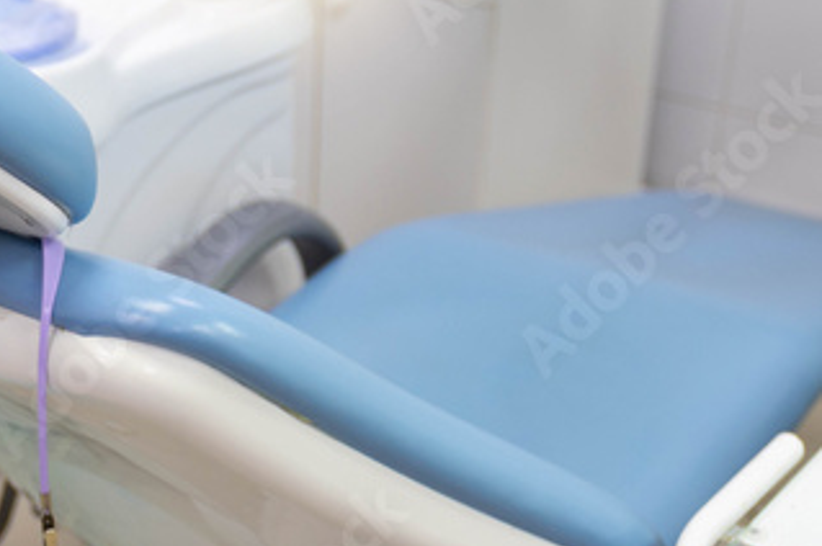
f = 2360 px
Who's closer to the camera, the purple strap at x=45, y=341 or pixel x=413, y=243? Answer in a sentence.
Depth-wise, of the purple strap at x=45, y=341 and pixel x=413, y=243, the nearer is the purple strap at x=45, y=341.
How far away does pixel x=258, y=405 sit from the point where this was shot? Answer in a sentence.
The camera's distance to pixel x=258, y=405 comes out to 141cm.
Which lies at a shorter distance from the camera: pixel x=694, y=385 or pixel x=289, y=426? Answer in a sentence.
Comparing how far pixel x=694, y=385 and pixel x=289, y=426 are from the camera, the nearer is pixel x=289, y=426.
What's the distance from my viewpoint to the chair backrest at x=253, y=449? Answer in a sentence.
The chair backrest at x=253, y=449 appears at a camera distance of 140cm.
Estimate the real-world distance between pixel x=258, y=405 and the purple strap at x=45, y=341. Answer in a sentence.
Between pixel x=258, y=405 and the purple strap at x=45, y=341, the distance is 13cm.
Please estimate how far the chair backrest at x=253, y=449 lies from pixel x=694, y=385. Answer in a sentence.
The distance separating the chair backrest at x=253, y=449 and pixel x=694, y=385 is roughly 55cm.
